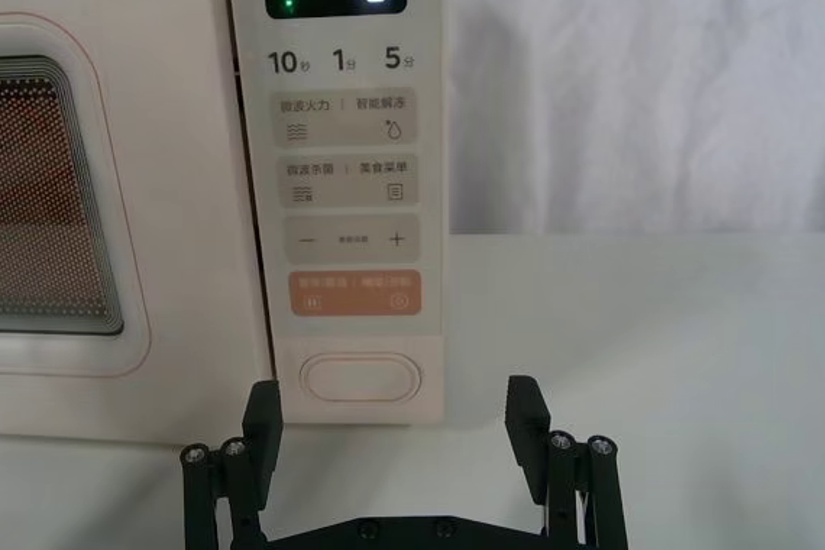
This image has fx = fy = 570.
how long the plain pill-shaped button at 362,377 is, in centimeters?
close to 5.7 cm

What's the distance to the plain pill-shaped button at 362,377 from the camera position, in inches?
I'd estimate 10.7 in.

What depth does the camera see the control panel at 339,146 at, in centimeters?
The control panel at 339,146 sits about 23.1 cm away.

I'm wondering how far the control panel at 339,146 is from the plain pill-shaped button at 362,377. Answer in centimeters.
Best guess: 11.4 cm.

